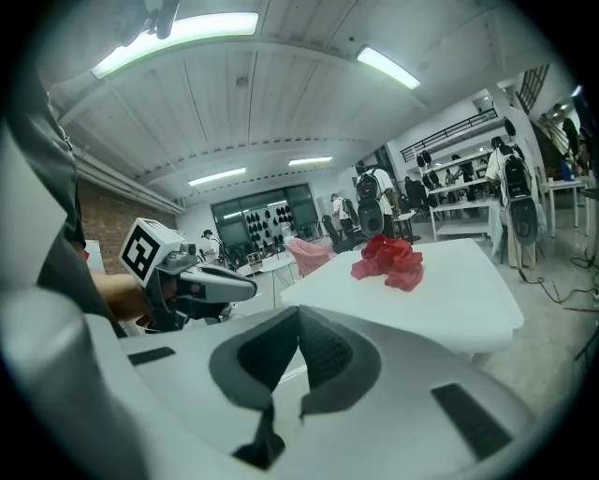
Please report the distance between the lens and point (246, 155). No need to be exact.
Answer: Maybe 2.4 m.
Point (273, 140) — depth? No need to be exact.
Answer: Around 2.5 m.
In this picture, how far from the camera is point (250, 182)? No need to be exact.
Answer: Roughly 4.4 m from the viewpoint.
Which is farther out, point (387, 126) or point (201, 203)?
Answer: The more distant is point (201, 203).
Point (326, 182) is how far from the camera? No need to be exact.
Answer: That's 5.2 m.
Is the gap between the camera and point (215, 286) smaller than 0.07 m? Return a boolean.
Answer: false
